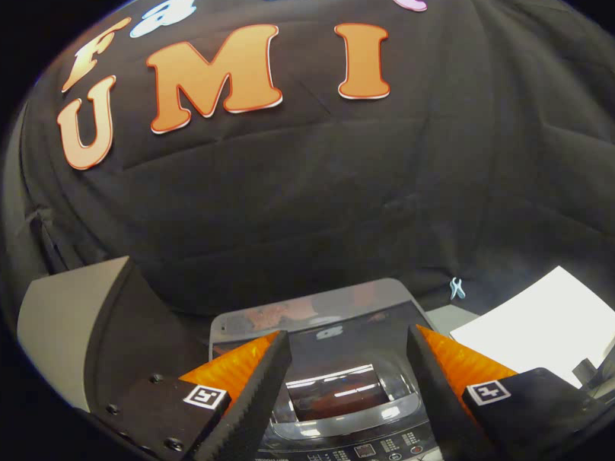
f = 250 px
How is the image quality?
The picture is fairly clear, with strong wide-angle distortion and dark corners.
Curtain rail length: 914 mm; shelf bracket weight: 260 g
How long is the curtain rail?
The curtain rail is 914 mm long.
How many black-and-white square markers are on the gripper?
Two
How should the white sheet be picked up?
Gently pinch it by an edge.
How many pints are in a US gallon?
Eight pints
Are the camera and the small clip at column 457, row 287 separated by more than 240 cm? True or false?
false
